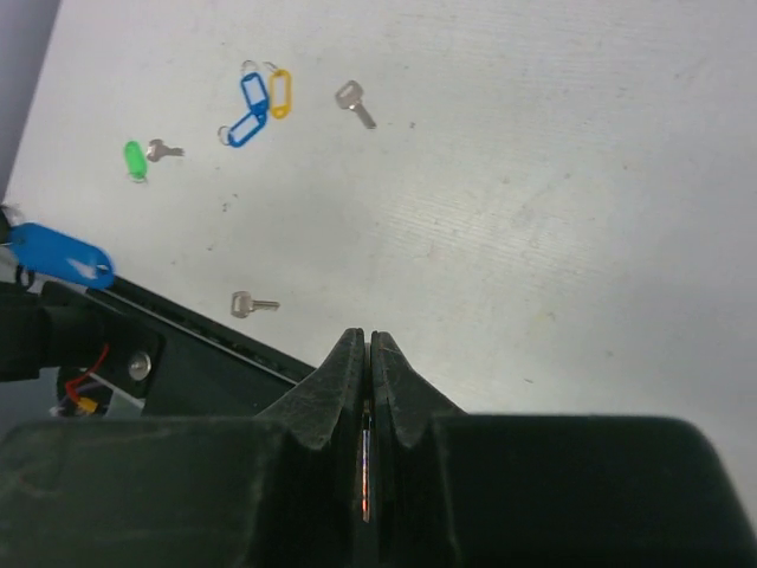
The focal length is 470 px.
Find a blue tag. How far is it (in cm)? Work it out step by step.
Pixel: (45, 251)
Edges: (55, 276), (68, 237)
Apparent span = √((68 − 55)² + (276 − 237)²) = 41 px
True span ≈ 1.8 cm
Depth = focal length × true span ÷ apparent span = 470 × 1.8 ÷ 41 = 20.6 cm
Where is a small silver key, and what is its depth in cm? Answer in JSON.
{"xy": [350, 94], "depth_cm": 41.3}
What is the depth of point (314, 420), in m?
0.08
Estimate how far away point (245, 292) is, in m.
0.44
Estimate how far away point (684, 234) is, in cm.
30.4
